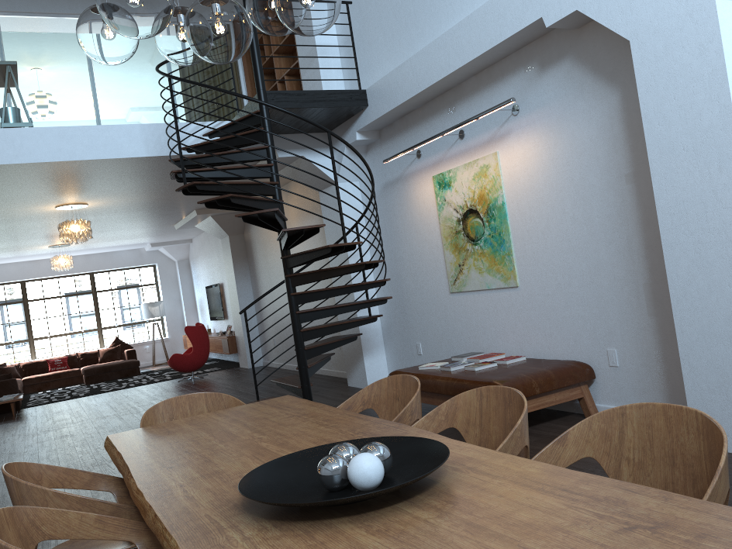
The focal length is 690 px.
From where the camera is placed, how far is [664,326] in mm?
4674

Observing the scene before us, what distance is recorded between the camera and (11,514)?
207 centimetres

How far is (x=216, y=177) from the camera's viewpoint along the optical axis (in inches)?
265

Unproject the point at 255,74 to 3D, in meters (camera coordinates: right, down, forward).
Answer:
(-1.10, -2.01, 6.87)

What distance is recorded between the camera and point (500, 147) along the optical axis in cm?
598

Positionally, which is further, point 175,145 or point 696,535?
point 175,145

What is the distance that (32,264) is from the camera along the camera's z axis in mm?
16550

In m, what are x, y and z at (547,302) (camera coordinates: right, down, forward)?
(1.51, 0.24, 5.71)

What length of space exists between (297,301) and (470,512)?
5355 millimetres

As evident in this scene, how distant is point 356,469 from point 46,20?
1013 centimetres

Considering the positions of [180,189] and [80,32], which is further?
[180,189]

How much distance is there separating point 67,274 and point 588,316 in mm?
14849

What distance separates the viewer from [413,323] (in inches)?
306

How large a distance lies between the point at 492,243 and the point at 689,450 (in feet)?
14.5

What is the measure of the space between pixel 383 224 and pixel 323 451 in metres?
6.03

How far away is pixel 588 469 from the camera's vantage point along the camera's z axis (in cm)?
410

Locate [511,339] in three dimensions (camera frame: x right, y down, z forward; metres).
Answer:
(1.31, 0.58, 6.20)

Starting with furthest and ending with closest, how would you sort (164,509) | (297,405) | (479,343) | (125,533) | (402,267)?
(402,267) → (479,343) → (297,405) → (125,533) → (164,509)

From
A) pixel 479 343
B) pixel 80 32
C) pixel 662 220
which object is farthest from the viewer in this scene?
pixel 479 343

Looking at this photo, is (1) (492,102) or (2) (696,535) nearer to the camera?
(2) (696,535)

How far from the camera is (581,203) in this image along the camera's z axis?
5.21 meters

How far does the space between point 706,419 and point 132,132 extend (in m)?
6.78

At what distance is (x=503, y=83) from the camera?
5825mm
